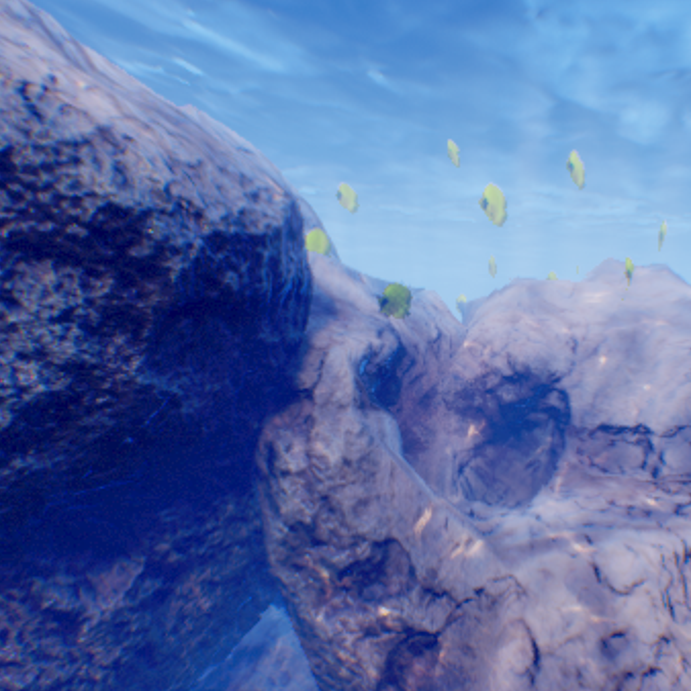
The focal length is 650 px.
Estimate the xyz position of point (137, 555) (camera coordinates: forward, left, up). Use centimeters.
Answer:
(592, 175, -183)

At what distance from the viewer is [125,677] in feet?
19.7

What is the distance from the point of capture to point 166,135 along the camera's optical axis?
468cm

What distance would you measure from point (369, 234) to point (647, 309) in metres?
42.0

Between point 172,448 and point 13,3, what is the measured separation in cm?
322

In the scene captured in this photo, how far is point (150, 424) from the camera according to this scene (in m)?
4.94

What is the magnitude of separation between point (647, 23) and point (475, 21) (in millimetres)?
3740

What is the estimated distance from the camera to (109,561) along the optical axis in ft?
19.0

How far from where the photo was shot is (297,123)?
77.5 ft

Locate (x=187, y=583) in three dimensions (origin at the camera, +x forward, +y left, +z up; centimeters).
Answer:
(631, 143, -225)

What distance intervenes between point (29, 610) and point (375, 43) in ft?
48.9

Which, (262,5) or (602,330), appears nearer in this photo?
(602,330)

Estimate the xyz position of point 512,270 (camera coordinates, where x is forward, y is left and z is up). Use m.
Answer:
(67.94, -17.96, 7.82)

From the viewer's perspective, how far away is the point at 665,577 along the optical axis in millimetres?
5086

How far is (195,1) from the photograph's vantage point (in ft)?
50.6

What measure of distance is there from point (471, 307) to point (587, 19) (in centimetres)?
776

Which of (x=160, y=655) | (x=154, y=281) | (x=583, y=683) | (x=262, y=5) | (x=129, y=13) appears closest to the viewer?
(x=154, y=281)

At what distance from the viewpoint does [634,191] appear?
94.1 feet

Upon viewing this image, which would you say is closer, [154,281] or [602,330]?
[154,281]

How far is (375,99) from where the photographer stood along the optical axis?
20.3m

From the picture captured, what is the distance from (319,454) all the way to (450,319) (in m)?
3.10

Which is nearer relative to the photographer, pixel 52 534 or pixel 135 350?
pixel 135 350

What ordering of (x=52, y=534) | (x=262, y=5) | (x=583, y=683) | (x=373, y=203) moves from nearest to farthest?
(x=583, y=683) < (x=52, y=534) < (x=262, y=5) < (x=373, y=203)
